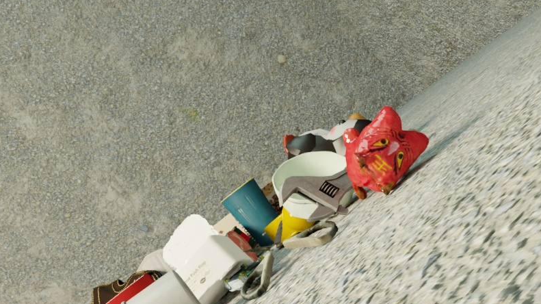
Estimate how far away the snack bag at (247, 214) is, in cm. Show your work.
Opposite edges: (233, 191), (273, 242)
Real size ≈ 13.0 cm
Size in the image = √((273 - 233)² + (242 - 191)²) = 65 px
Focal length ≈ 630 px
Depth = focal length × real size / size in the image = 630 × 13.0 / 65 = 126.0 cm
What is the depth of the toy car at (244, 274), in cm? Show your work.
Opposite edges: (226, 288), (263, 257)
Real size ≈ 5.9 cm
Size in the image = √((263 - 226)² + (288 - 257)²) = 48 px
Depth = focal length × real size / size in the image = 630 × 5.9 / 48 = 77.4 cm
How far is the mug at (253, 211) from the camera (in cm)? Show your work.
Opposite edges: (231, 192), (271, 243)
Real size ≈ 12.3 cm
Size in the image = √((271 - 231)² + (243 - 192)²) = 65 px
Depth = focal length × real size / size in the image = 630 × 12.3 / 65 = 119.2 cm
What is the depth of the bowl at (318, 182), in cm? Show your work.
Opposite edges: (272, 185), (351, 185)
Real size ≈ 11.0 cm
Size in the image = 351 - 272 = 79 px
Depth = focal length × real size / size in the image = 630 × 11.0 / 79 = 87.7 cm
